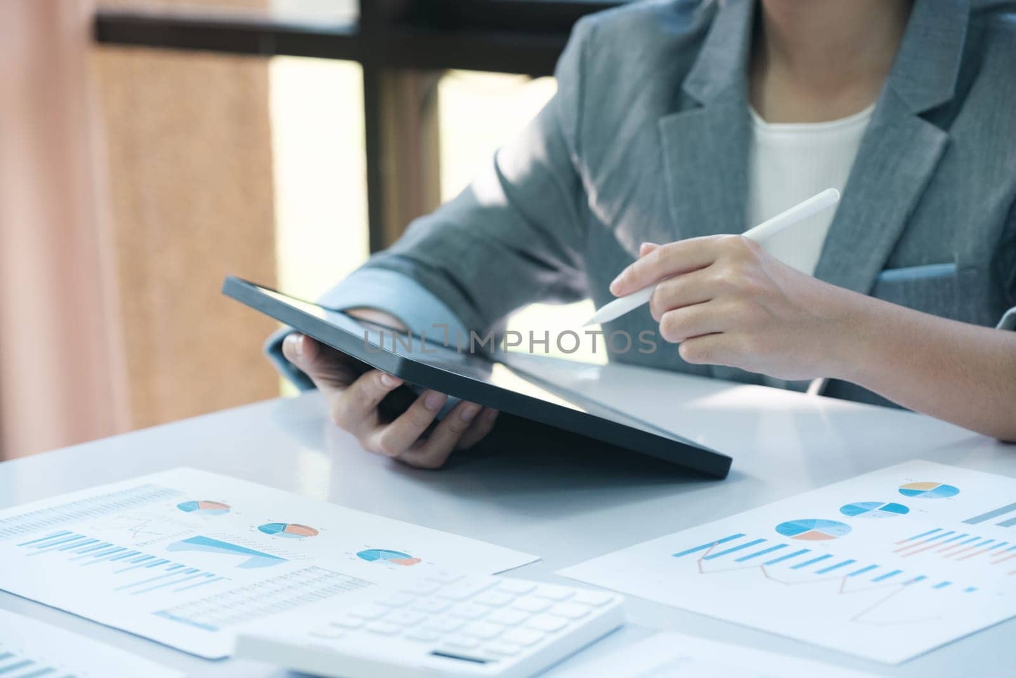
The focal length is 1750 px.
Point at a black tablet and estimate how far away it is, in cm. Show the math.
Pixel: (475, 377)
Opposite edges: (223, 288), (726, 467)
Span in pixels = √((726 - 223)² + (467 - 288)²) = 534 px
Actual span ≈ 25.0 cm
Distance = focal length × actual span / span in pixels = 1750 × 25.0 / 534 = 81.9 cm
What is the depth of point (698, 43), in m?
1.121
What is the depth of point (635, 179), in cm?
110.7
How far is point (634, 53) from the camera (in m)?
1.122
